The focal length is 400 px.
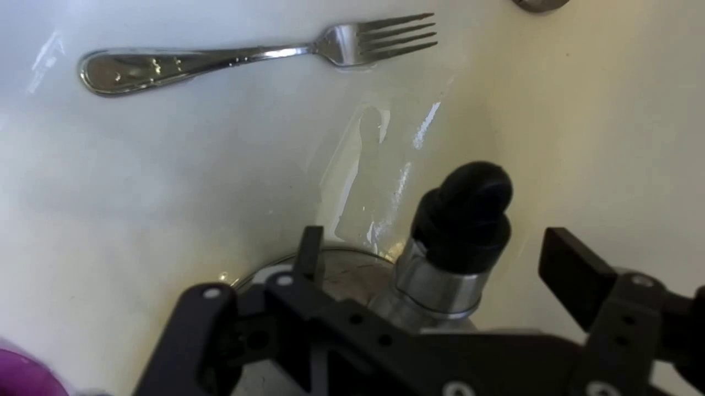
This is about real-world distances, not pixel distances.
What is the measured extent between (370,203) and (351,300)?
19.9 centimetres

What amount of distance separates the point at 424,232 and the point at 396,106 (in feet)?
0.537

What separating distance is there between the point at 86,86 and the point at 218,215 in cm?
9.9

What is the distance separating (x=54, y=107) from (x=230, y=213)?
0.350 feet

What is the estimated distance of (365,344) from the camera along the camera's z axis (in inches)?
3.26

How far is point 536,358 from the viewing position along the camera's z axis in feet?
0.289

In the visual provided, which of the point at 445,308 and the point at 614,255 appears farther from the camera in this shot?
the point at 614,255

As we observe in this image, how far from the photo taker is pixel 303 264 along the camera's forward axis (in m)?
0.126

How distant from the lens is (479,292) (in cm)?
17.1

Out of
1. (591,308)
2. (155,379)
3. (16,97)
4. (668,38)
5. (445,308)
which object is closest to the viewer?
(155,379)

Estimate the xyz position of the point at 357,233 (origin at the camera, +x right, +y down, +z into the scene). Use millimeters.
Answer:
(2, 25, 294)

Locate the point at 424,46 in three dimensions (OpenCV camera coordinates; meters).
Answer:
(0.049, -0.108, 0.285)

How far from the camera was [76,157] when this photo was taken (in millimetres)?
219

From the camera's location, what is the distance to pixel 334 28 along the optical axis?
0.263 m

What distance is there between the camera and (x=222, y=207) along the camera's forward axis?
0.832 feet

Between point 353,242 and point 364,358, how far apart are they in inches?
8.43

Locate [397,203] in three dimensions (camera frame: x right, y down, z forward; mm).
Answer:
(32, 3, 305)

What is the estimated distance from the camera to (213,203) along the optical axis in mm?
251

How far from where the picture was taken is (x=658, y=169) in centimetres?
42.2

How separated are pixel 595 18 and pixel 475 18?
5.28 inches

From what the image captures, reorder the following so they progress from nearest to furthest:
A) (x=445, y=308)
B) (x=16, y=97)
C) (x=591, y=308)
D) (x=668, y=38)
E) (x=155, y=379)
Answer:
(x=155, y=379)
(x=591, y=308)
(x=445, y=308)
(x=16, y=97)
(x=668, y=38)

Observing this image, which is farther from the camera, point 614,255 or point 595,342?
point 614,255

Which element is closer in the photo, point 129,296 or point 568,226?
point 129,296
